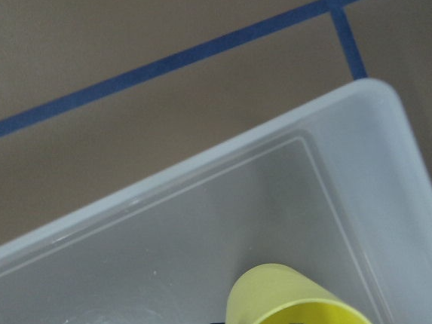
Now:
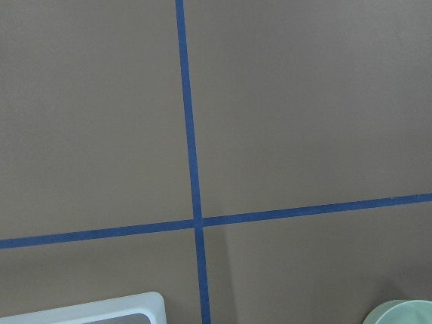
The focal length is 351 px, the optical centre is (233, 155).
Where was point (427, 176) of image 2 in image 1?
out of view
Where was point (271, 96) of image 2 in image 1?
out of view
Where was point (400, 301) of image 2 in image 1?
out of view
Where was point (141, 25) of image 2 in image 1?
out of view
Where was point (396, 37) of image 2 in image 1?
out of view
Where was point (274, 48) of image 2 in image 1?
out of view
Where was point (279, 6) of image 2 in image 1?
out of view
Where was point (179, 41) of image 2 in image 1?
out of view
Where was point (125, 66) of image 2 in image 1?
out of view
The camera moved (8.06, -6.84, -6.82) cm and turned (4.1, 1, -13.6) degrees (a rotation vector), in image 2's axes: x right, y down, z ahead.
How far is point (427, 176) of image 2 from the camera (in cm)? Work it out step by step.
Match in image 1: out of view, so can't triangulate
Depth ≈ 43.4 cm
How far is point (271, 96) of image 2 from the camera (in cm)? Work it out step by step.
Match in image 1: out of view, so can't triangulate
Depth ≈ 43.7 cm
